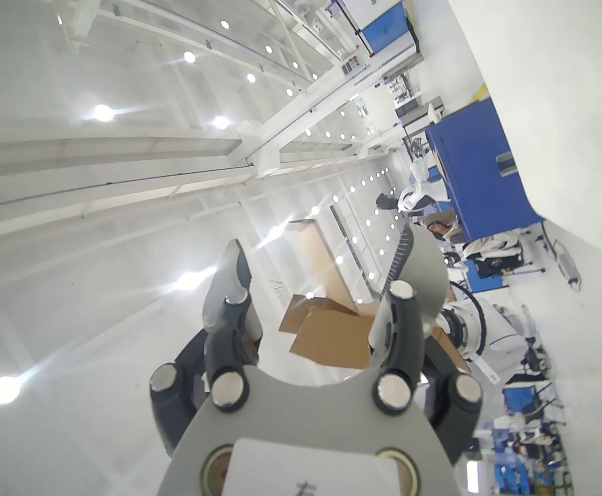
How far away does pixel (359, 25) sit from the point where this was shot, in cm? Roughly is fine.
I'd estimate 453cm.
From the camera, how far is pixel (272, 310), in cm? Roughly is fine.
I'd estimate 464cm.
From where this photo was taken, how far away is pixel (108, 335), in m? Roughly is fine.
Roughly 3.21m from the viewpoint.
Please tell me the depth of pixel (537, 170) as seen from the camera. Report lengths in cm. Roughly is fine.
Depth: 43cm.
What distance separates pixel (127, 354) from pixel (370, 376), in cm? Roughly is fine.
It comes to 463cm.
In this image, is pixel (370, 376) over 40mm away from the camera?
yes
